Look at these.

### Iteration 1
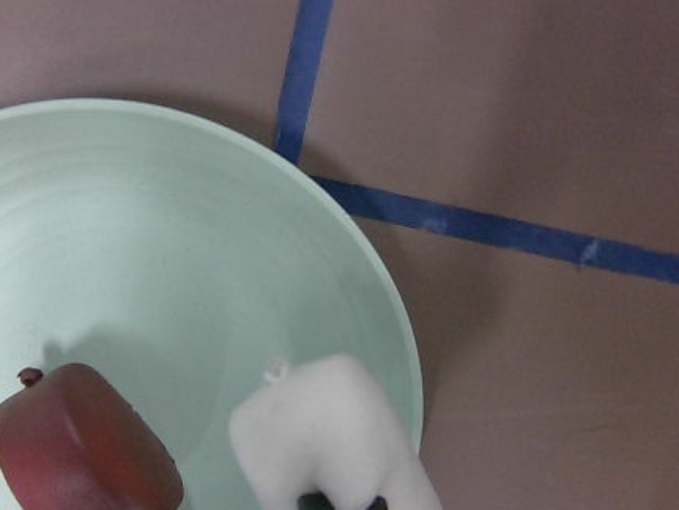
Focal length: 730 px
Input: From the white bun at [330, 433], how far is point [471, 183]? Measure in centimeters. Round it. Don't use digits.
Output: Eleven centimetres.
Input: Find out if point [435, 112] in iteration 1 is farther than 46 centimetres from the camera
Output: No.
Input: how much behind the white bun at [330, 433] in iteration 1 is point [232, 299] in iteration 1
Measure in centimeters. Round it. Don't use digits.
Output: Seven centimetres.

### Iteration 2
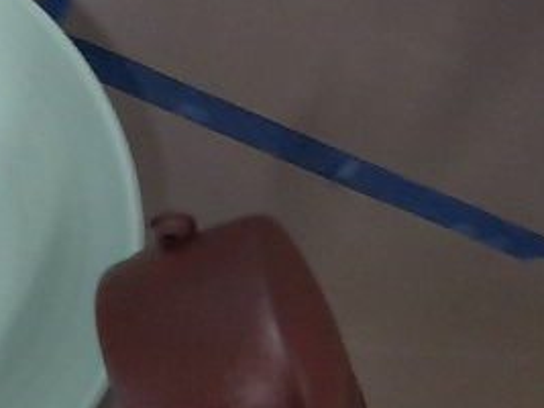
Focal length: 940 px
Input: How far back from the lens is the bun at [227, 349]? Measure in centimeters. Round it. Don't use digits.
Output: Fourteen centimetres.
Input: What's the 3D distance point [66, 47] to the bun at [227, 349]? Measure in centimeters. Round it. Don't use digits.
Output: Fourteen centimetres.
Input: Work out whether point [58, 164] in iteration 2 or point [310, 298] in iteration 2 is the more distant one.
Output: Point [58, 164] in iteration 2.
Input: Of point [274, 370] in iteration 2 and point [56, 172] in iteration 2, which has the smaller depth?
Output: Point [274, 370] in iteration 2.
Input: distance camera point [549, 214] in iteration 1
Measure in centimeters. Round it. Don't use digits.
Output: Twenty-five centimetres.
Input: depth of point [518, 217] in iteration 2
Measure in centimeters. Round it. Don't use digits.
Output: Thirty-one centimetres.
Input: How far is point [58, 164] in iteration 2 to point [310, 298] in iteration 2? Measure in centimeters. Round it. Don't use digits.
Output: Fifteen centimetres.
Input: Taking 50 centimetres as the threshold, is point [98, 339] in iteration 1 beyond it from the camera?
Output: No.
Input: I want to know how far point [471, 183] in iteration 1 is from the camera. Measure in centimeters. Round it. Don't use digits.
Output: Twenty-five centimetres.
